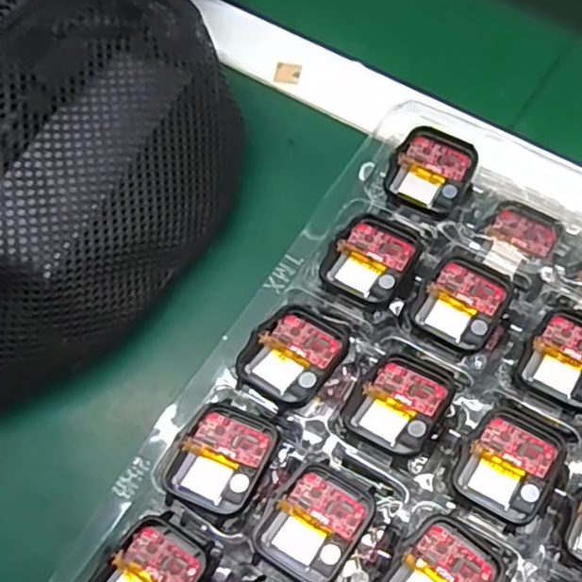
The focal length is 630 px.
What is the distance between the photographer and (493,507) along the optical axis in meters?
0.23

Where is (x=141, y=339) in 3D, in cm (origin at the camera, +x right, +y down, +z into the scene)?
(-7.2, 2.7, 33.1)

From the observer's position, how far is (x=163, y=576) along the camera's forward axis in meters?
0.24

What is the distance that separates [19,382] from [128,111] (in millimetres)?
132

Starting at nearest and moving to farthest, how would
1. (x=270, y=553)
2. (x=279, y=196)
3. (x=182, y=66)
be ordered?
(x=270, y=553) → (x=182, y=66) → (x=279, y=196)

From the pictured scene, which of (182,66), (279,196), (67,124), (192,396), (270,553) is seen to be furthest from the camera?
(279,196)

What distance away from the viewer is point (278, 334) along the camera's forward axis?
282 mm

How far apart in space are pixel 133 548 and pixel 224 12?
32.3 cm

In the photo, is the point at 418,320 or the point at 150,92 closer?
the point at 418,320

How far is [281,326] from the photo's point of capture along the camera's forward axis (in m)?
0.28

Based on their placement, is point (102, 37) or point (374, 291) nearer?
point (374, 291)

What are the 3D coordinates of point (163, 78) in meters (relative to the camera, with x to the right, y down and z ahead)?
(-0.055, -0.094, 0.330)

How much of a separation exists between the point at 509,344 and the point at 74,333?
199 millimetres

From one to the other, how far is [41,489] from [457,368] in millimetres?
201

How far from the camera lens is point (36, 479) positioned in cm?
30.6

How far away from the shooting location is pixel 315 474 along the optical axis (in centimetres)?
24.8

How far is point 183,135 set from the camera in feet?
1.09

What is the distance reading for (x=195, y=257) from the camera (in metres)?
0.35

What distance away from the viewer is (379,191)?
0.32 metres

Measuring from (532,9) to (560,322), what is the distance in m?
1.06

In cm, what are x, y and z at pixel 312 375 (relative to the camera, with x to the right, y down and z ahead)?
(1.0, 3.6, 26.3)

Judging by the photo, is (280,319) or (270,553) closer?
(270,553)

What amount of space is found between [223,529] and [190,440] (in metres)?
0.04
